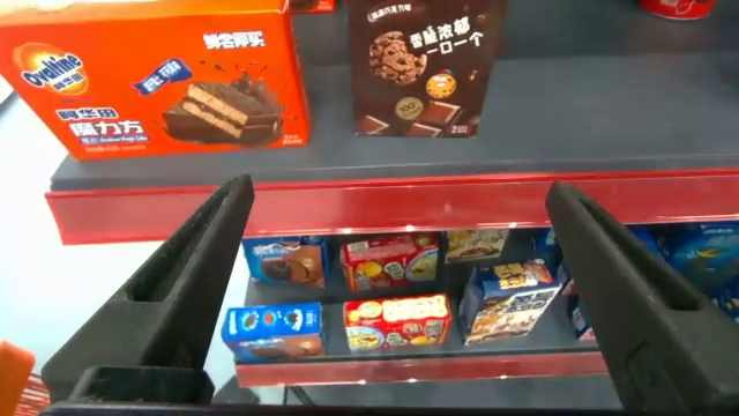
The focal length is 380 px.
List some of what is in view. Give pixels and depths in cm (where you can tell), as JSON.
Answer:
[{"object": "brown box", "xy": [426, 64]}, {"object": "orange box", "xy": [162, 75], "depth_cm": 18.8}]

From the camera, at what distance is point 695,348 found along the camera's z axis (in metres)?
0.068

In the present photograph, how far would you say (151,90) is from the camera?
19.3cm

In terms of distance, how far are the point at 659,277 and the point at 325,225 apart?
6.46 inches

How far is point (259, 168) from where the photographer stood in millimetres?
200

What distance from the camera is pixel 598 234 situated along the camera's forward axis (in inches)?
3.85

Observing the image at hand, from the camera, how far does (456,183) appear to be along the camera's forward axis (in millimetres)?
200

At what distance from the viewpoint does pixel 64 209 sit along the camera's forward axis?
21.6cm

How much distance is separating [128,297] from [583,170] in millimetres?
206

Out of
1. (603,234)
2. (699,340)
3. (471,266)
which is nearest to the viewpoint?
(699,340)

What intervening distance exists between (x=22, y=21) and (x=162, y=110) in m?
0.064

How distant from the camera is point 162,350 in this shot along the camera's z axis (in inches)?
2.79

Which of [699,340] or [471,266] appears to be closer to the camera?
[699,340]

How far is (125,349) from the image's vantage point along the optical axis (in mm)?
66

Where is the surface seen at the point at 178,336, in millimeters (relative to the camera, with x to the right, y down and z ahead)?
(-40, 26, 78)

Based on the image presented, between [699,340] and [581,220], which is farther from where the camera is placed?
[581,220]

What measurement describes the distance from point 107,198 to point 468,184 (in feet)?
0.648

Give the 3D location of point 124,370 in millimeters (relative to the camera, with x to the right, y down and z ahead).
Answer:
(-41, 26, 62)
